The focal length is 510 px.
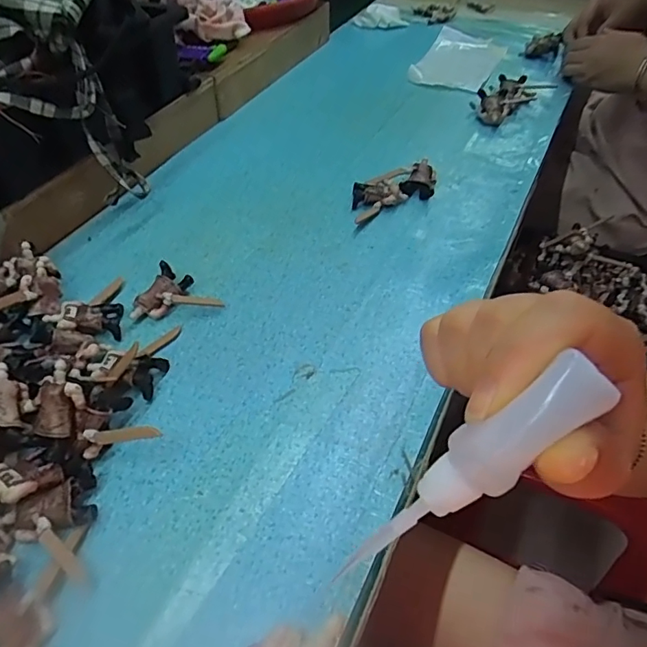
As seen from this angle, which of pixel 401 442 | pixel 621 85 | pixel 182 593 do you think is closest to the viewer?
pixel 182 593

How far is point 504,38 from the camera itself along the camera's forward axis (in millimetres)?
945

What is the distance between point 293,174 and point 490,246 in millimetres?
250

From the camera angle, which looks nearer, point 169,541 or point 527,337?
point 527,337

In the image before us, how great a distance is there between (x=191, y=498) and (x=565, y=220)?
0.774 m

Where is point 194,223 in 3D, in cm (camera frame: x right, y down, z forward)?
(-14.0, -10.9, 55.8)

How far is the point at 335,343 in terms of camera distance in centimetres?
43.4

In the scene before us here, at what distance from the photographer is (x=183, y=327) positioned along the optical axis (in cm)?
44.8

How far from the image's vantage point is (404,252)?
0.514 metres

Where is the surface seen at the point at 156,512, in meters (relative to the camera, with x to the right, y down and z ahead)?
(-0.109, 0.124, 0.336)

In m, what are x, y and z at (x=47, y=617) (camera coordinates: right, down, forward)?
(-0.155, 0.165, 0.288)

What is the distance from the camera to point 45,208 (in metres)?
0.515

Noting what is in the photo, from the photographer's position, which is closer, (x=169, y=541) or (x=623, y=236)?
(x=169, y=541)

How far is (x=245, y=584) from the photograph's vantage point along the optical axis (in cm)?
30.5

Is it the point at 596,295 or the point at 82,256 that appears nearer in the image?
the point at 82,256

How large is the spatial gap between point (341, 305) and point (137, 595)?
0.270 meters

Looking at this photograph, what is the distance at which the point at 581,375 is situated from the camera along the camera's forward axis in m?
0.142

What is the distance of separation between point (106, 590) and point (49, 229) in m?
0.370

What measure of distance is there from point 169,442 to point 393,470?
162 millimetres

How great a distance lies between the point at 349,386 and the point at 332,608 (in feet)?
0.516

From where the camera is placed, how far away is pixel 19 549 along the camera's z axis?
31.6 centimetres

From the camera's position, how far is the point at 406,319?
17.79 inches

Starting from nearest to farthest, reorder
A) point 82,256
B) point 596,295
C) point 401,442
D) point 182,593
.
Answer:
point 182,593 → point 401,442 → point 82,256 → point 596,295
